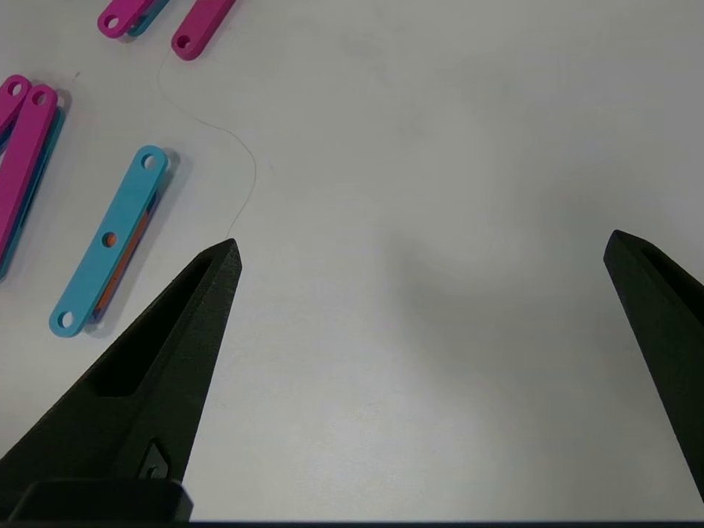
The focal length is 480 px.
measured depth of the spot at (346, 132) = 0.276 meters
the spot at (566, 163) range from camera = 0.247 meters
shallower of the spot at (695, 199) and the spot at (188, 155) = the spot at (695, 199)
